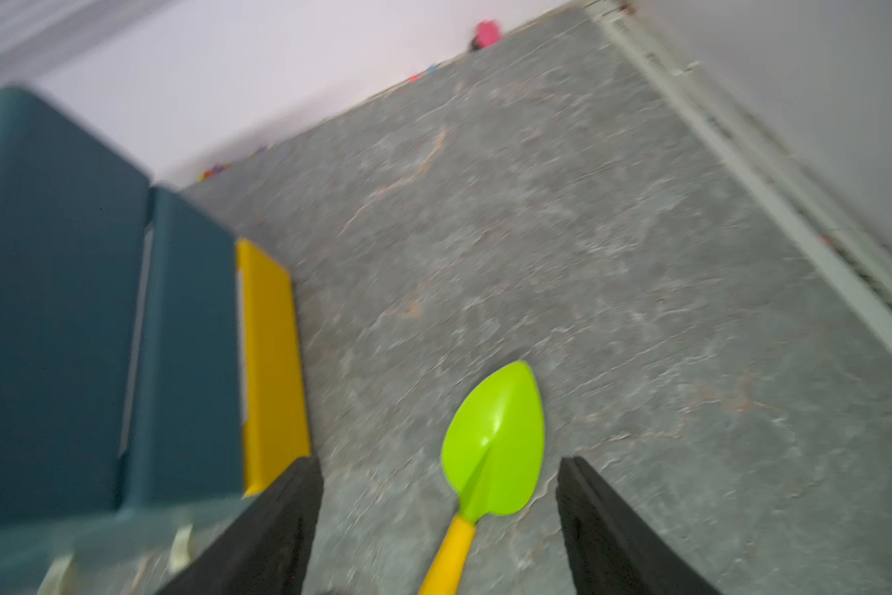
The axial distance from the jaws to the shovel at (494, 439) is 12 centimeters.
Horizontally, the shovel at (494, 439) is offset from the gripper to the right.
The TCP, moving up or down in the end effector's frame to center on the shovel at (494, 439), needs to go 12 centimeters down.
